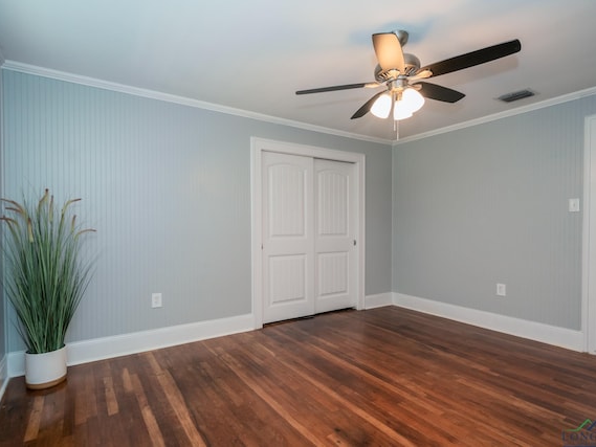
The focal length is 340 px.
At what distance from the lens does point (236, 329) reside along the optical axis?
3.52 metres

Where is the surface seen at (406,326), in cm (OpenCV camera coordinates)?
(122, 115, 376)

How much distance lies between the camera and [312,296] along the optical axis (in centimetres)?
414

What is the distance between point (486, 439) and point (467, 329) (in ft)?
6.69

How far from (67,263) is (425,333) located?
11.0 ft

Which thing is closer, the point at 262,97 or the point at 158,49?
the point at 158,49

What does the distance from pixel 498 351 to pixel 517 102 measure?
2352mm

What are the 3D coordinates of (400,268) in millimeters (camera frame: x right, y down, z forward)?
(1434, 629, 4677)

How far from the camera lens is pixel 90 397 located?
2.23 meters

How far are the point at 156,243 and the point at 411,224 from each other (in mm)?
3199

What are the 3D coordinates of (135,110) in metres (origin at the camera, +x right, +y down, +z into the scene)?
(-1.45, -1.01, 3.00)

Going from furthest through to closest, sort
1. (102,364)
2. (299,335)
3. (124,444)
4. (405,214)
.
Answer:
(405,214) > (299,335) > (102,364) > (124,444)

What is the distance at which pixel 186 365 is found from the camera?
2.72 metres

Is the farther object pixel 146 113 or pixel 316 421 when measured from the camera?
pixel 146 113

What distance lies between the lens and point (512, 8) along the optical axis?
1.83 m

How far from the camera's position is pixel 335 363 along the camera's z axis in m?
2.76

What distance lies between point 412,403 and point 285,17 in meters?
2.48

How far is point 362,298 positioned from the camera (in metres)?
4.47

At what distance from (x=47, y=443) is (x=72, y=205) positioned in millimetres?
1706

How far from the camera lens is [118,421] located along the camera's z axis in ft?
6.46

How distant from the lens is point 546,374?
2563 mm

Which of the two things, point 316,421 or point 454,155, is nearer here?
point 316,421

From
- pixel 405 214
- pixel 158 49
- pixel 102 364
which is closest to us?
pixel 158 49
